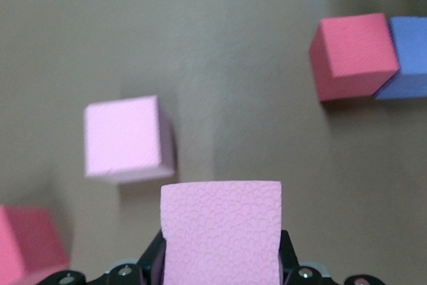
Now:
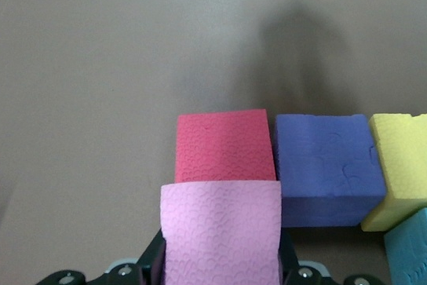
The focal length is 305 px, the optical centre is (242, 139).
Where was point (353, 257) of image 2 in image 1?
[426, 115]
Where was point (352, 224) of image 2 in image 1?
out of view
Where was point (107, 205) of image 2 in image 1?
[252, 89]
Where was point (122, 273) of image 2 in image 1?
on the gripper
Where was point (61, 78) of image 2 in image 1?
out of view
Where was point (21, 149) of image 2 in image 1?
[168, 49]
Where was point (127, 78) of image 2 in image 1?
out of view
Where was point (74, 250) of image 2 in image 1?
[239, 119]
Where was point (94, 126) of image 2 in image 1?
[221, 29]
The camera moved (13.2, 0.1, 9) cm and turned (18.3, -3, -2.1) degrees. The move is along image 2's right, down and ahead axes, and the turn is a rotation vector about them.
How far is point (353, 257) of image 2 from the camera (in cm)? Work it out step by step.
Match in image 1: (426, 115)
Lens distortion: small
Corrected for the turn = (426, 115) rotated by (-18.3, 3, 2.1) degrees = (454, 222)
Disparity in x = 454 − 353 = 101 px
Pixels from centre = 454 − 242 = 212 px
Depth = (focal length × move right − pixels from centre × move ahead) ÷ disparity = (305 × 13.2 − 212 × 9) ÷ 101 = (4026 − 1908) ÷ 101 = 2118 ÷ 101 = 21.0 cm
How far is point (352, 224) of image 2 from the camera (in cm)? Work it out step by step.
Match in image 1: out of view, so can't triangulate
Depth ≈ 21.5 cm
